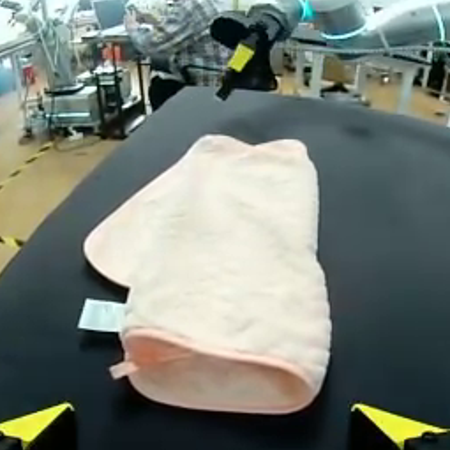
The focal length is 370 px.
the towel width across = 0.164 meters
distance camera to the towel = 0.341 meters
